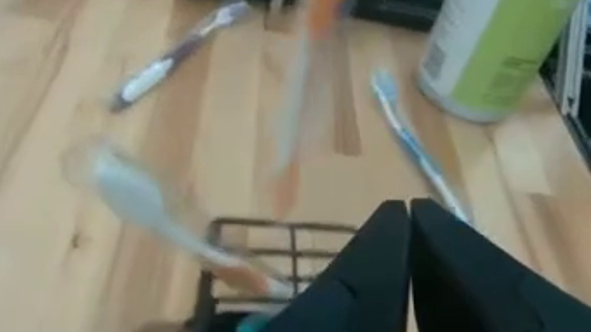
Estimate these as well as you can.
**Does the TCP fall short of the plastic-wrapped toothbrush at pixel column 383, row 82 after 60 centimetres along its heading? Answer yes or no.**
no

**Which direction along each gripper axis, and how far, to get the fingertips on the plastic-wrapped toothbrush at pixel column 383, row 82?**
0.9 centimetres to the right / 9.4 centimetres down / 42.6 centimetres forward

